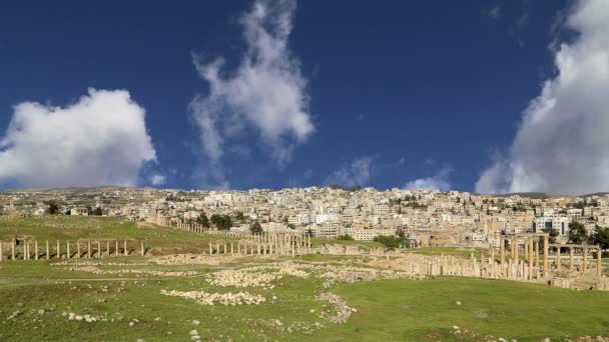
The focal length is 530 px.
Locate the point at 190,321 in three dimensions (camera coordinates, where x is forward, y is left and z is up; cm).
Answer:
(2583, 558, -740)

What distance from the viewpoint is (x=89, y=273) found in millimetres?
51812

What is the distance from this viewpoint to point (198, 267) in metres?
61.1

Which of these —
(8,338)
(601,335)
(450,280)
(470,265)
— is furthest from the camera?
(470,265)

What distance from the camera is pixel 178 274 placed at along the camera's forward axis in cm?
5200

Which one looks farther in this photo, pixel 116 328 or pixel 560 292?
pixel 560 292

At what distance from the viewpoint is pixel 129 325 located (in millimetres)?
24328

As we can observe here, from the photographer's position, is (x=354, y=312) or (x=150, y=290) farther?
(x=150, y=290)

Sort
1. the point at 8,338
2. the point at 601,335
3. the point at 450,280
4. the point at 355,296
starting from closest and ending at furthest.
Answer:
the point at 8,338 → the point at 601,335 → the point at 355,296 → the point at 450,280

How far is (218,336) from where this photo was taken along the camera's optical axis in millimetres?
23062

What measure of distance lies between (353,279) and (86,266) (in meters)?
32.7

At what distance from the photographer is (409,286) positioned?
40094mm

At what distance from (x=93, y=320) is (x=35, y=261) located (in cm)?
4676

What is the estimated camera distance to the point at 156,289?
38344 millimetres

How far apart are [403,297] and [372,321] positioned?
7445mm

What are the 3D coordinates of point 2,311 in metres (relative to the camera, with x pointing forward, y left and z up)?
(26.12, 15.00, -6.99)

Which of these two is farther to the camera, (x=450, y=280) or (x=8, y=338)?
(x=450, y=280)

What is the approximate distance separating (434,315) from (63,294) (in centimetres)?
2211

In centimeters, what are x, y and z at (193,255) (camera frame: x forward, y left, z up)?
(7862, 1654, -1265)

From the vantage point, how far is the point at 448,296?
3619cm

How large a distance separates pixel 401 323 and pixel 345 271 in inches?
894

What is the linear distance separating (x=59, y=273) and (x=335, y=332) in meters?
36.4

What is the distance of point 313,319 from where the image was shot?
92.3 feet
